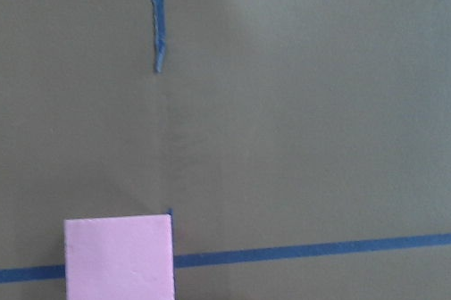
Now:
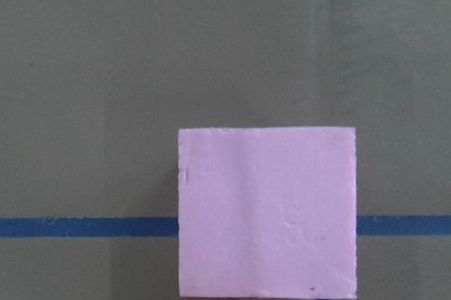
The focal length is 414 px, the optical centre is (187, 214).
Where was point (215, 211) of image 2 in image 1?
[89, 268]
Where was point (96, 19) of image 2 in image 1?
[3, 128]
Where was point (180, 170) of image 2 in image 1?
[66, 245]
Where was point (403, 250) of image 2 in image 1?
[219, 275]
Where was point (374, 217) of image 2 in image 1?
[201, 254]
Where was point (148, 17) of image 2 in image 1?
[42, 127]
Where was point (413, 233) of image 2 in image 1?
[225, 264]
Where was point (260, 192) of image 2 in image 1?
[116, 255]
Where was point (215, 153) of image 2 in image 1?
[88, 233]
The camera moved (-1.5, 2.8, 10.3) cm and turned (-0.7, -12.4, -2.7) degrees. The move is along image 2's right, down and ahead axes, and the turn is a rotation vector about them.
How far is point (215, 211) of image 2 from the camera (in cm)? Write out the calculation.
Same point in image 1: (89, 268)
Lens distortion: small
Without the rotation = (89, 268) rotated by (0.7, 12.4, 2.7) degrees = (178, 259)
Parallax in y = 259 - 211 = 48 px
Pixels from centre = 259 - 214 = 45 px
Depth = (focal length * move down - pixels from centre * move ahead) / parallax = (414 * 2.8 - 45 * 10.3) / 48 = (1159.2 - 463.5) / 48 = 695.7 / 48 = 14.5 cm
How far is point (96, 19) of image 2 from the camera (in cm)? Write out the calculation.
Same point in image 1: (3, 128)
Lens distortion: small
Without the rotation = (3, 128) rotated by (0.7, 12.4, 2.7) degrees = (106, 123)
Parallax in y = 123 - 19 = 104 px
Pixels from centre = 123 - 214 = -91 px
Depth = (focal length * move down - pixels from centre * move ahead) / parallax = (414 * 2.8 - (-91) * 10.3) / 104 = (1159.2 - (-937.3)) / 104 = 2096.5 / 104 = 20.2 cm
